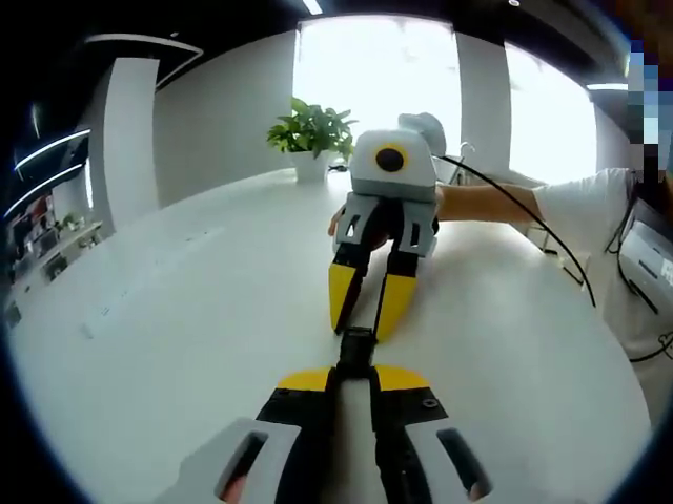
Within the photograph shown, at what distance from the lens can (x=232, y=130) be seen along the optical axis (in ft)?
6.650

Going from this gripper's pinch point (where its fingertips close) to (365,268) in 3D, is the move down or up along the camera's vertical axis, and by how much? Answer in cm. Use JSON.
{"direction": "up", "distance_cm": 4.7}

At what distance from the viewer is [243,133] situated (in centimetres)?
204.3

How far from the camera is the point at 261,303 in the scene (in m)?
0.186

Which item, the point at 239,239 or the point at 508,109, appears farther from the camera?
the point at 508,109

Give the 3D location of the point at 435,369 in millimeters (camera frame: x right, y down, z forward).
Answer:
(58, 69, 126)

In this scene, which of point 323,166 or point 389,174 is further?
point 323,166

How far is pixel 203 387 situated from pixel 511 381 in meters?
0.205

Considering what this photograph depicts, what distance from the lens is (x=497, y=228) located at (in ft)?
1.262

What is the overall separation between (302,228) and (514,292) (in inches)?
12.46

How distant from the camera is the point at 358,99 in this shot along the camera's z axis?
1.761 meters

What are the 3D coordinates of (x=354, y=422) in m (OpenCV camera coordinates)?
(0.004, 0.085, 0.097)

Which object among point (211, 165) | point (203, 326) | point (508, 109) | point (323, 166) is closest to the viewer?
point (203, 326)

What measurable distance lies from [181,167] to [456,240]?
135.25 inches

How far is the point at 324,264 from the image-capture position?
25.0cm

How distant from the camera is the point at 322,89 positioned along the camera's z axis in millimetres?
1743

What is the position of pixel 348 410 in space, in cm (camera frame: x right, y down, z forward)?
(0.1, 8.1, 10.4)

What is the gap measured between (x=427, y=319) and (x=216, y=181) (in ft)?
9.820

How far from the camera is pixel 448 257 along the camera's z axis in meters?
0.264

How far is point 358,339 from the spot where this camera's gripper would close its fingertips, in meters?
0.019

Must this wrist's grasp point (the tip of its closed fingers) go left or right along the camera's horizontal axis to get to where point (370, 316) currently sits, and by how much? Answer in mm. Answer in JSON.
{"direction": "right", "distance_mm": 22}

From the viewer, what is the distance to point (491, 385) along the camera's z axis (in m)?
0.106

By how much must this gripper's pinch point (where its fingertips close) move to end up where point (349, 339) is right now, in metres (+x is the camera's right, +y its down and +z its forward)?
(0.005, -0.001, 0.015)

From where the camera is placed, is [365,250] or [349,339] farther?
[365,250]

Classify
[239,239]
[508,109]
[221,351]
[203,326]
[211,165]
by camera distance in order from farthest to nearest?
[211,165] → [508,109] → [239,239] → [203,326] → [221,351]

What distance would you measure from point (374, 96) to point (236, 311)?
2.326 meters

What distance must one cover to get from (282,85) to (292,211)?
89.78 inches
